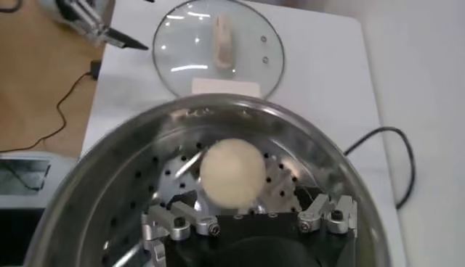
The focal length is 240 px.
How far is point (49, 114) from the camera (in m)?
1.13
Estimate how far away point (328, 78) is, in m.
0.53
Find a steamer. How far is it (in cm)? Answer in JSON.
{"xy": [110, 175], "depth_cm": 24.6}
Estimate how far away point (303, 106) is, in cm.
50.5
